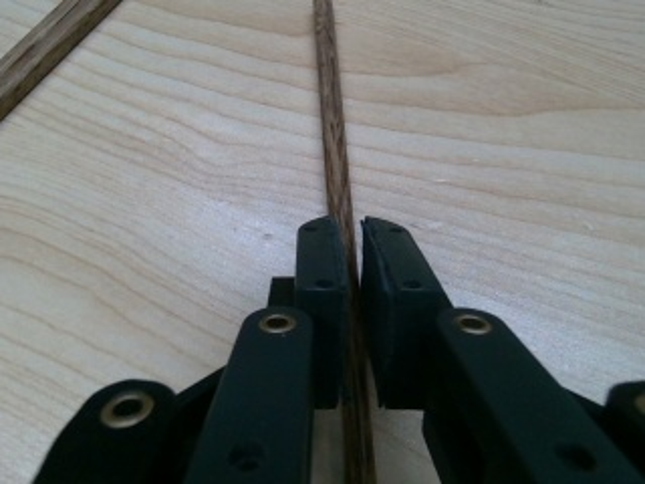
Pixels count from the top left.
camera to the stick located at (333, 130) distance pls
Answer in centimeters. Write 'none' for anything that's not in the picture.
14
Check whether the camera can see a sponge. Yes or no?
no
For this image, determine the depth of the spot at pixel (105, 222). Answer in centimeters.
12
